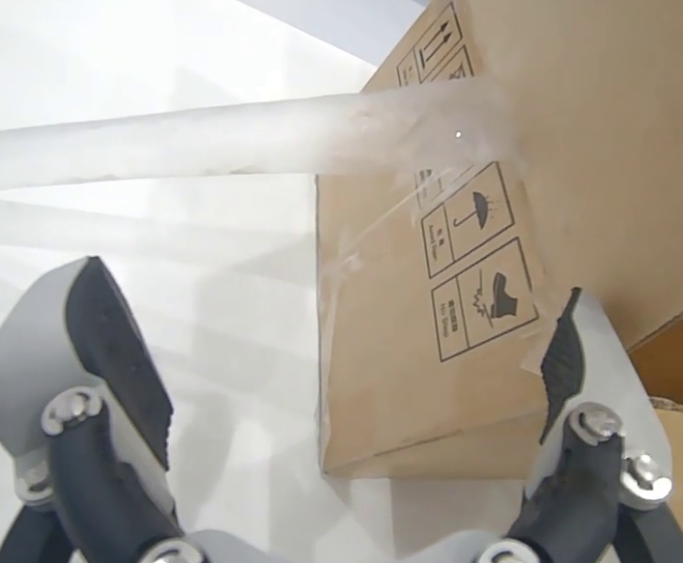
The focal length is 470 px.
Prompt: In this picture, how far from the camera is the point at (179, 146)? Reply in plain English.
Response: The point at (179, 146) is at a depth of 7 inches.

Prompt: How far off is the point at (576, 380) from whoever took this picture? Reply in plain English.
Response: The z-distance from the camera to the point at (576, 380) is 4 inches.

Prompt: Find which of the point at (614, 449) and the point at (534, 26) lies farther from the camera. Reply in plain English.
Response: Of the point at (614, 449) and the point at (534, 26), the more distant from the viewpoint is the point at (534, 26).

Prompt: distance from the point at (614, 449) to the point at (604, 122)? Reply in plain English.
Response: distance from the point at (614, 449) to the point at (604, 122) is roughly 4 inches

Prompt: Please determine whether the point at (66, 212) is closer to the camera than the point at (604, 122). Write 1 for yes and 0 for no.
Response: 0

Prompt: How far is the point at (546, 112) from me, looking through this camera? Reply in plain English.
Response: From the viewpoint of this photo, the point at (546, 112) is 6 inches away.

